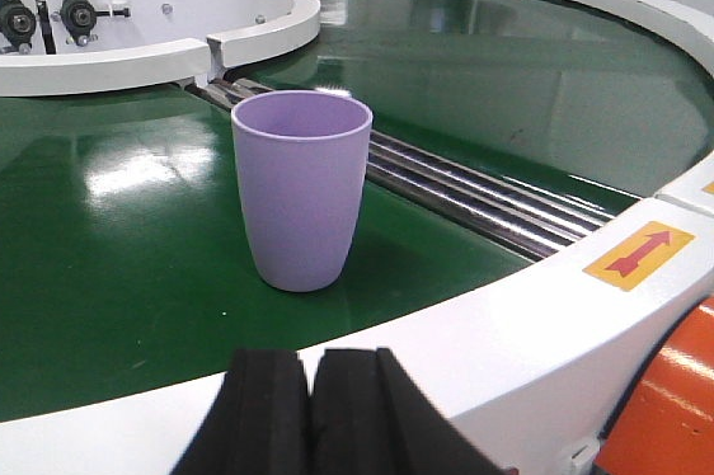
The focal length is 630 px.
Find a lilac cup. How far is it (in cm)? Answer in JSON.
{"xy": [301, 188], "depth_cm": 32.5}
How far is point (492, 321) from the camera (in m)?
0.291
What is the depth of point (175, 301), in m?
0.366
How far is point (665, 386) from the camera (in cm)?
31.2
